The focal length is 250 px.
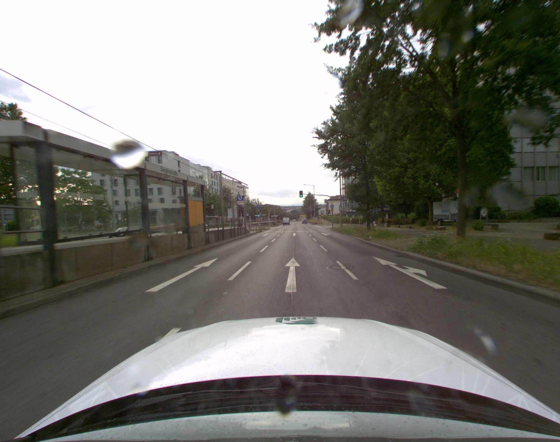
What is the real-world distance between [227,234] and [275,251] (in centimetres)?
899

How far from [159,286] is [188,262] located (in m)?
3.46

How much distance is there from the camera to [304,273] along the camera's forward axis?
285 inches

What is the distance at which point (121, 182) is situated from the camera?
2817 inches

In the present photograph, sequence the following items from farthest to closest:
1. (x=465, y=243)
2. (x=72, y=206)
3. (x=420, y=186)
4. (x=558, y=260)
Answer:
(x=72, y=206), (x=420, y=186), (x=465, y=243), (x=558, y=260)

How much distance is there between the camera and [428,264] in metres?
7.98

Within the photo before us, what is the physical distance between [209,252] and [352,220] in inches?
2253

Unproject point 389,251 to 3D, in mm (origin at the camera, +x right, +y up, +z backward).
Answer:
(5019, -1367, -11371)

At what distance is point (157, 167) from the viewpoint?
1024 centimetres

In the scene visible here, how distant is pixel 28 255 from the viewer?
5363 mm

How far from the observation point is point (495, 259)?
6640 mm

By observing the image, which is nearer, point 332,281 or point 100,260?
point 332,281

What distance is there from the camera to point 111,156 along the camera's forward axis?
7.74 m

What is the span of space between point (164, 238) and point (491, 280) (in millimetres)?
10909

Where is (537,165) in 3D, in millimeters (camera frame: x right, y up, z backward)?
(29772, 6292, -27891)

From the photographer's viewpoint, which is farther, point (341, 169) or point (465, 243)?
point (341, 169)

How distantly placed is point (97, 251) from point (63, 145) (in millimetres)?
2739

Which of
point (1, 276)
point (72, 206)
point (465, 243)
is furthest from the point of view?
point (72, 206)

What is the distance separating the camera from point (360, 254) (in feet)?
34.8

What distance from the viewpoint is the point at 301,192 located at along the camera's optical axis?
40286 mm

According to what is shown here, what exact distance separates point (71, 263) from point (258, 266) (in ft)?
15.6

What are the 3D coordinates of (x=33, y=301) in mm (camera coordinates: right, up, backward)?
(-4475, -1440, -4885)

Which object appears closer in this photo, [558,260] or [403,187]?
[558,260]
